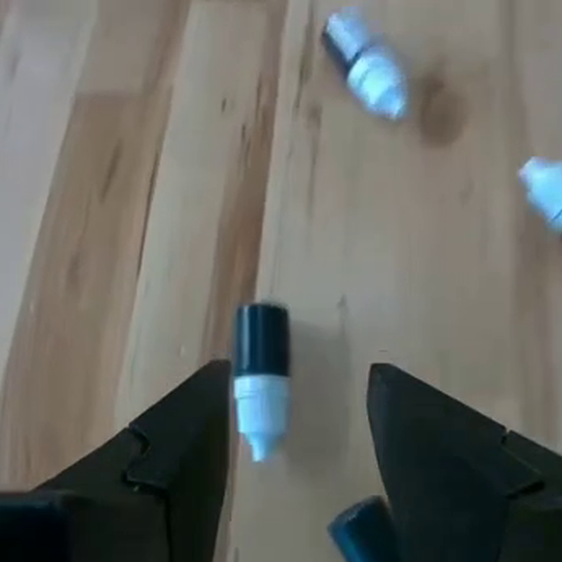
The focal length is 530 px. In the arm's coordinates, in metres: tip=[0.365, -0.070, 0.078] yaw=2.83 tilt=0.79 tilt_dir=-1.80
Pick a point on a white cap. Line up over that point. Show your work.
White cap: pixel (261, 408)
Where the gripper would land: (311, 444)
Gap right in the image ≈ -0.015 m
Gap up in the image ≈ 0.009 m
Image right, in the arm's axes = (cos(yaw), sin(yaw)) = (cos(2.83), sin(2.83)) = (-0.952, 0.307)
Image up, in the arm's axes = (-sin(yaw), cos(yaw)) = (-0.307, -0.952)
Move = gap right × image right + gap up × image up = -0.015 × (-0.952, 0.307) + 0.009 × (-0.307, -0.952) = (0.012, -0.013) m
Goal = tip + move = (0.365, -0.070) + (0.012, -0.013) = (0.377, -0.083) m
Length of the move = √(0.012² + (-0.013)²) = 0.018 m
Lined up before the move (within 0.02 m)? 0.018 < 0.02, so yes
